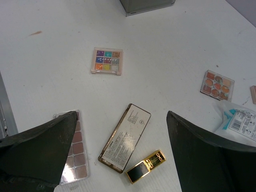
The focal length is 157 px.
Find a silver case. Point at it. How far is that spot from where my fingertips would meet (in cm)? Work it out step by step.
Where the fingertips would meet: pixel (121, 115), depth ≈ 14.9 cm
Silver case: pixel (124, 138), depth ≈ 30.3 cm
Forward = object depth - fingertip depth = 30.3 - 14.9 = 15.4 cm
Right of the fingertips ≈ 0.0 cm
Down from the fingertips ≈ 6.0 cm
Straight-line distance = √(forward² + right² + down²) = √(15.4² + 0.0² + 6.0²) = 16.5 cm
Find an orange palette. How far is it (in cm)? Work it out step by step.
Pixel: (216, 85)
Edges: (203, 80), (232, 92)
Size in pixels = √((232 - 203)² + (92 - 80)²) = 31 px
Real size ≈ 7.5 cm
Depth = focal length × real size / size in pixels = 157 × 7.5 / 31 = 38.0 cm
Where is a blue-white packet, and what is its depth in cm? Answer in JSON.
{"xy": [240, 124], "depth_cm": 29.8}
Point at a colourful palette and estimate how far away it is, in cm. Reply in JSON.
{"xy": [107, 60], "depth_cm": 38.1}
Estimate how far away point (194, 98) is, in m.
0.362
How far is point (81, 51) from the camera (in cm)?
39.0
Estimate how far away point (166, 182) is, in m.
0.285
